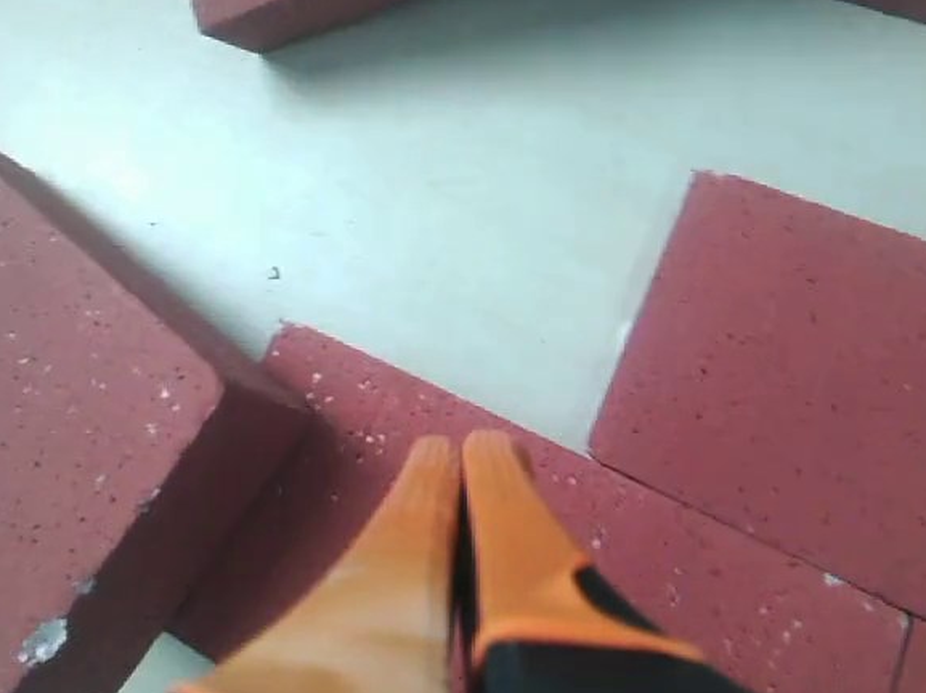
How distant is the red brick at (x=801, y=637) from the gripper fingertips?
(a) 0.086 m (b) 0.188 m
=> (b)
